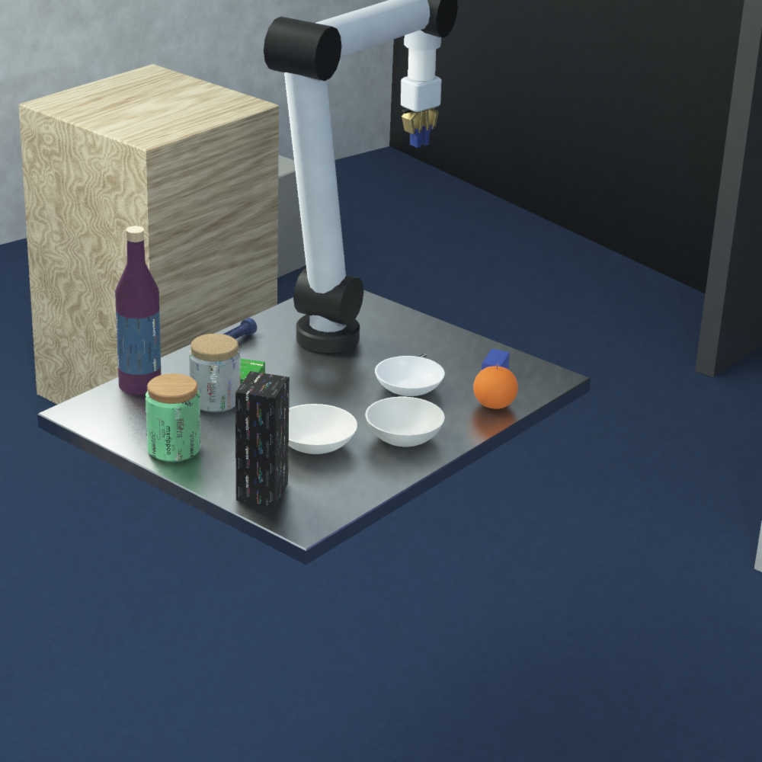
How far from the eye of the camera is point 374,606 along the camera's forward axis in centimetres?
406.6

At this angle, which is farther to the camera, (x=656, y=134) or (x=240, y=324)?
(x=656, y=134)

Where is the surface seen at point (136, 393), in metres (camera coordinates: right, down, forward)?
(-0.433, 0.022, 3.164)

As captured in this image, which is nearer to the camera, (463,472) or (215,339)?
(215,339)

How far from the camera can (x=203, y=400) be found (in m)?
3.102

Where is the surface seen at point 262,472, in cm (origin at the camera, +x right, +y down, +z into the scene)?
(-18.8, 14.4, 282.6)

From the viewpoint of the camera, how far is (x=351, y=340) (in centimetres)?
333.6

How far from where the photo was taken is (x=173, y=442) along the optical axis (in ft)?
9.642

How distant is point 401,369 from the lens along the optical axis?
325.4 centimetres

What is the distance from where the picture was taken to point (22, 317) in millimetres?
5313

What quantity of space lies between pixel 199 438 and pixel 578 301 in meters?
2.752

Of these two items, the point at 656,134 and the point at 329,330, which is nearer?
the point at 329,330

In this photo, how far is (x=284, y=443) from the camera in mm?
2853

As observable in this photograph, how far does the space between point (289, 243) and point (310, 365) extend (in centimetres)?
235.6

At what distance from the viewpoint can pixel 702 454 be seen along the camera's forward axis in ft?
15.528

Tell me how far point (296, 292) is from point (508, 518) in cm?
130.3

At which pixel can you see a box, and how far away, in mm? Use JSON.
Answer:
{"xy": [261, 438], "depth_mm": 2798}

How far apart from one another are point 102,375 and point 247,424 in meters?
1.944
